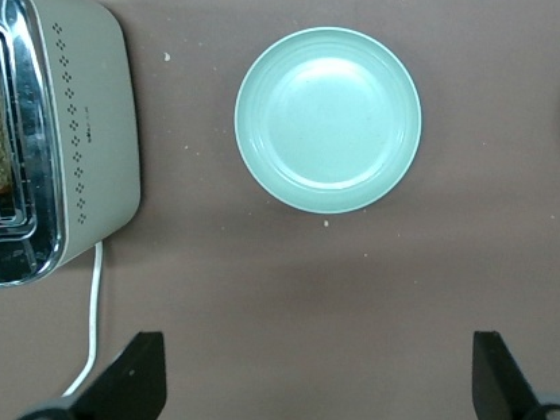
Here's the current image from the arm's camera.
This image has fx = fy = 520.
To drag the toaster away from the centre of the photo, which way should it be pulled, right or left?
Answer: left
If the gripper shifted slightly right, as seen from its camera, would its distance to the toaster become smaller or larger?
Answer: larger
